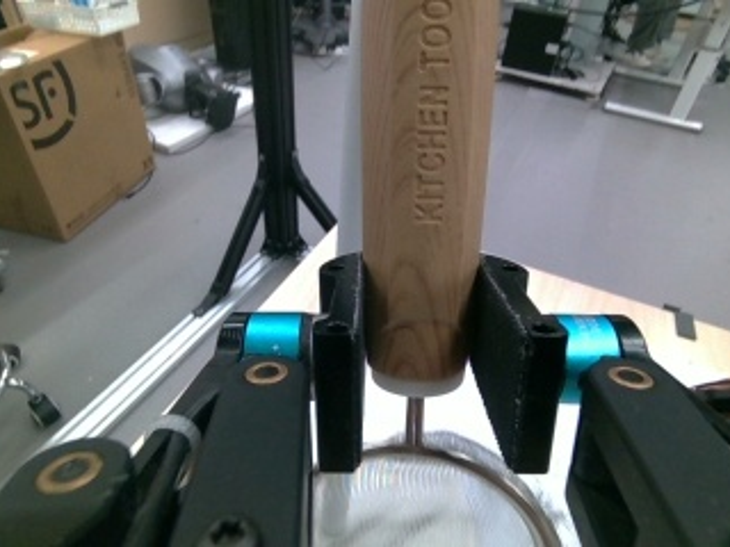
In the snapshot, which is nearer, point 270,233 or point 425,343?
point 425,343

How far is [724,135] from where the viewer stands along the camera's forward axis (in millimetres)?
2572

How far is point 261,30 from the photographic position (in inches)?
44.88

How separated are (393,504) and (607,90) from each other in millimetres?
3163

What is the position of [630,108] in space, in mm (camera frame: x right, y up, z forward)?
(1474, 917, 2708)

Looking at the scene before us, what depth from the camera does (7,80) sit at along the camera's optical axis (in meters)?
1.271

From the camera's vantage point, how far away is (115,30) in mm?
1550

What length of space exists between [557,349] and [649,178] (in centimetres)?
243.8

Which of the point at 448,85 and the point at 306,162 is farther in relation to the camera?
the point at 306,162

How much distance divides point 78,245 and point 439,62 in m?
1.747

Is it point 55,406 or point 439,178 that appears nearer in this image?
point 439,178

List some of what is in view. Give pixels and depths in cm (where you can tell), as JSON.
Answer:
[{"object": "round wire mesh", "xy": [425, 502]}, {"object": "wooden handle", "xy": [418, 172], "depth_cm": 8.7}]

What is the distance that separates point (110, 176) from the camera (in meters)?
1.695

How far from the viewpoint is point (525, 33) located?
9.339 feet

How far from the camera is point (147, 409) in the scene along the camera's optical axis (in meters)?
1.143

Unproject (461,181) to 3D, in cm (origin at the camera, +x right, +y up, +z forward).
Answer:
(1.7, 1.6, 8.7)

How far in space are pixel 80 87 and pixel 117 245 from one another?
1.581 feet

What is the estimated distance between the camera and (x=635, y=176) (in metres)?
2.144
